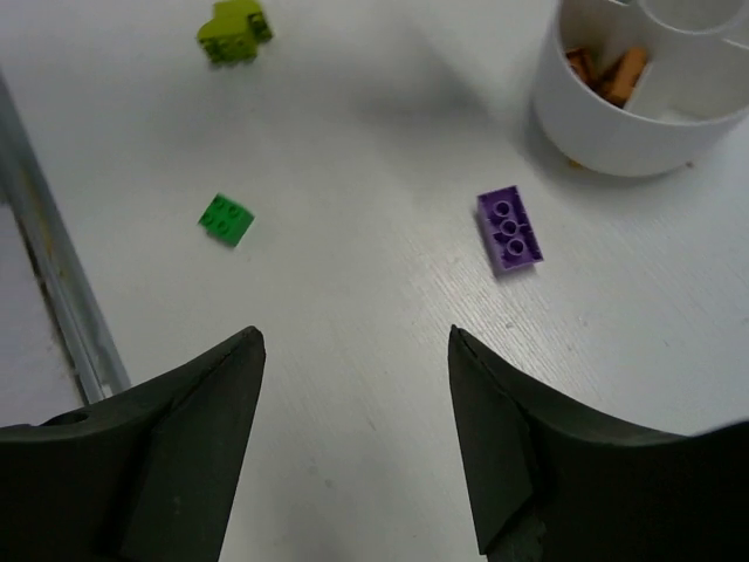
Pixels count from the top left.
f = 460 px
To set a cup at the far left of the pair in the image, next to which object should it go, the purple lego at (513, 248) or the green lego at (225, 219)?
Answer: the green lego
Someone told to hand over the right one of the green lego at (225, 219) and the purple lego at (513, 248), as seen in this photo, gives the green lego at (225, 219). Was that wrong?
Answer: yes
